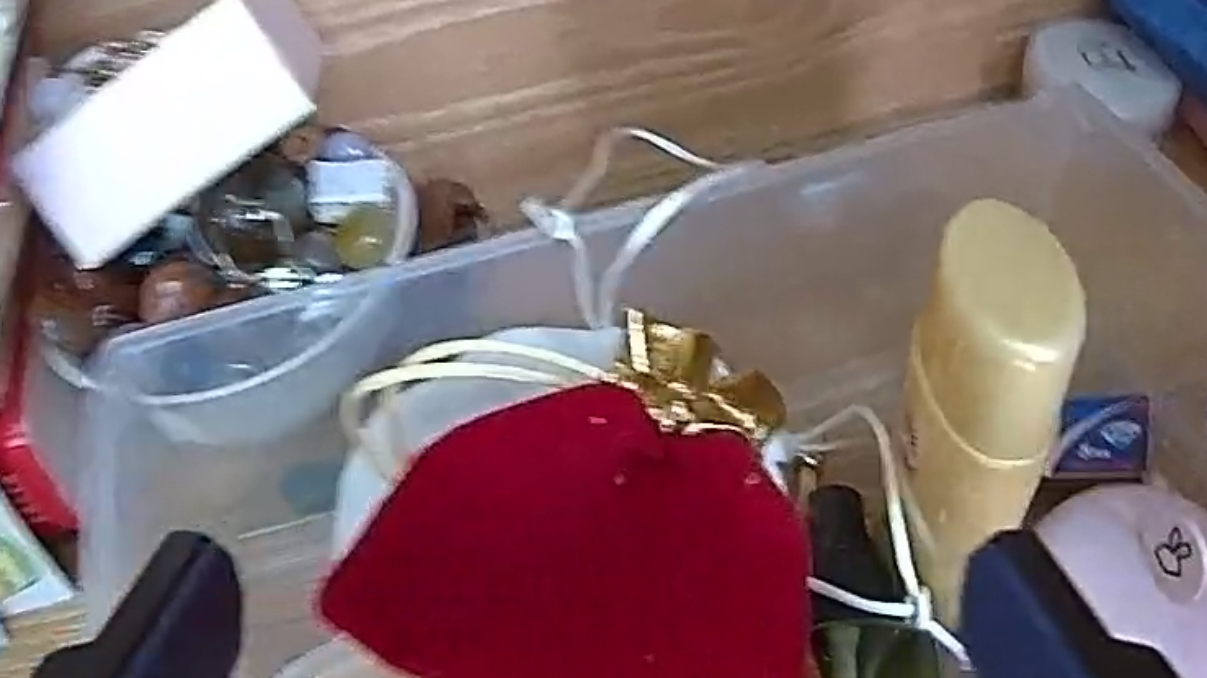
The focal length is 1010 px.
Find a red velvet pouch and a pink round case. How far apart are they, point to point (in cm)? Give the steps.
Red velvet pouch: at (590, 590), depth ≈ 15.3 cm
Pink round case: at (1153, 574), depth ≈ 17.4 cm
Offset in the image plane ≈ 11.3 cm
Depth offset = 17.4 - 15.3 = 2.1 cm
Distance = sqrt(offset in the image plane^2 + depth offset^2) = sqrt(11.3^2 + 2.1^2) = 11.5 cm
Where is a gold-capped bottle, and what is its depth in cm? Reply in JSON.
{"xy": [990, 361], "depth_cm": 14.7}
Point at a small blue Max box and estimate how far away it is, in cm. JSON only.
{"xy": [1108, 435], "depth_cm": 22.6}
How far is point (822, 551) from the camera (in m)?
0.204
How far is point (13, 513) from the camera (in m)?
0.215
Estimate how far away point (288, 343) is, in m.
0.218
